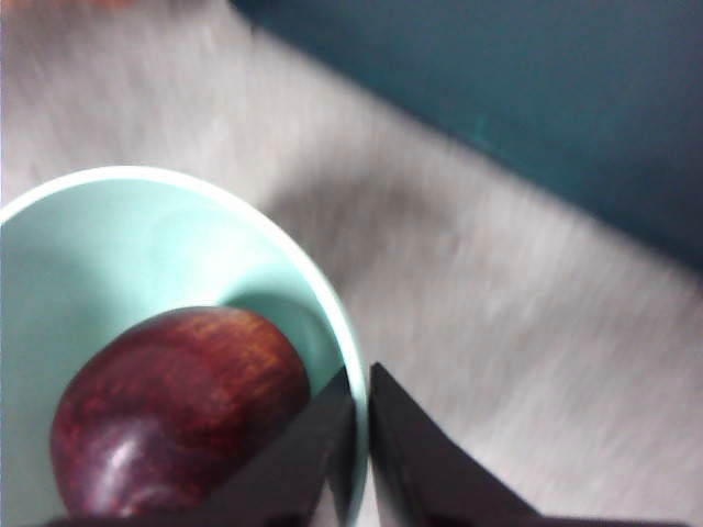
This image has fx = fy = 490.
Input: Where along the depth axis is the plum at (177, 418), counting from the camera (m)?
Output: I'd estimate 0.114m.
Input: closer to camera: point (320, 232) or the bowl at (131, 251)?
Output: The bowl at (131, 251) sits closer.
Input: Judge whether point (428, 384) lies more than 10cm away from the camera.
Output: Yes
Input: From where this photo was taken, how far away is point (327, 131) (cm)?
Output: 19.8cm or so.
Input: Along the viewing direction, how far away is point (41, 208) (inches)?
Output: I'd estimate 5.3in.
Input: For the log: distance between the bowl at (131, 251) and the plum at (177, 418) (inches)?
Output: That's roughly 2.8in.
